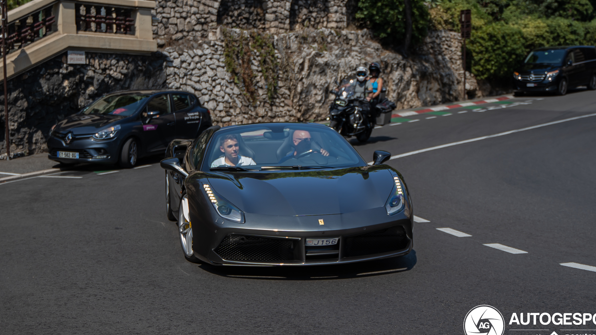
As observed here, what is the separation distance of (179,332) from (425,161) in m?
9.27

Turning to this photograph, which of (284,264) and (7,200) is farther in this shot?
(7,200)

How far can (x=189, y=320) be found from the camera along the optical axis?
4.29 metres

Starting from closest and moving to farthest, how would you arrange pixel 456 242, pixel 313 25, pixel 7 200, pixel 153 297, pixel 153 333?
1. pixel 153 333
2. pixel 153 297
3. pixel 456 242
4. pixel 7 200
5. pixel 313 25

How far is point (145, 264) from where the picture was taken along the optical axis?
574 centimetres

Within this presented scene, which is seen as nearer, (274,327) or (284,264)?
(274,327)

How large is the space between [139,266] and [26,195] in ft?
16.5

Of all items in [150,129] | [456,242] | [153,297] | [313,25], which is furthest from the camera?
[313,25]

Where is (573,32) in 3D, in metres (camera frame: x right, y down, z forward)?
(15.65, -7.66, 35.17)

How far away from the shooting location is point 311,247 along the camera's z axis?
4.95m

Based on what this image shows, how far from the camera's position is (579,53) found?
91.8 ft

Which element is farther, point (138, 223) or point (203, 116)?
point (203, 116)

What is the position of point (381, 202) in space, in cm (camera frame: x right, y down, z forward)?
(71, 30, 530)

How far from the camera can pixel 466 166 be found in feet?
39.3

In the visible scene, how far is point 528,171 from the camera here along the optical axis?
37.4ft

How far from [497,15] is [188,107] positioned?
25.4 meters

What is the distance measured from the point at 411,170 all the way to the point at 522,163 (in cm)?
238

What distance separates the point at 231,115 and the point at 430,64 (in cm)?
1035

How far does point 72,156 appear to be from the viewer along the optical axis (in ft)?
40.9

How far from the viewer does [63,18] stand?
51.5 feet

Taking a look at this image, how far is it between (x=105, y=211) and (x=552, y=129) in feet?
43.7

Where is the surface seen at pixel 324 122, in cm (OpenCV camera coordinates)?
(94, -160, 2171)

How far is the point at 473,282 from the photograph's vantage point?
5.13 m
